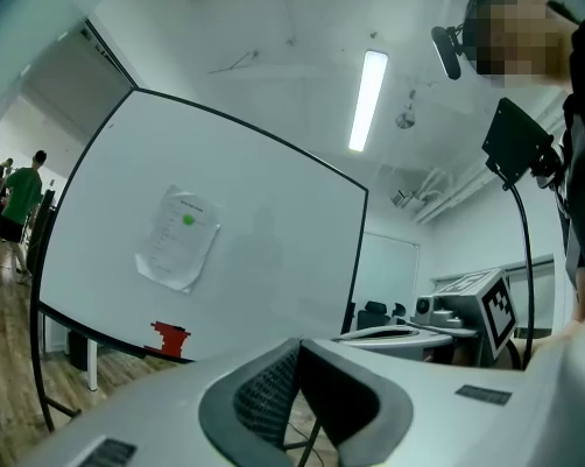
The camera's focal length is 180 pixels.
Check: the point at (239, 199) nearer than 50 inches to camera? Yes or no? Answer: Yes.
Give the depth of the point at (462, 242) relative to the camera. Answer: 84.7 inches.
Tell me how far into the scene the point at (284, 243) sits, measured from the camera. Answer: 25.0 inches.
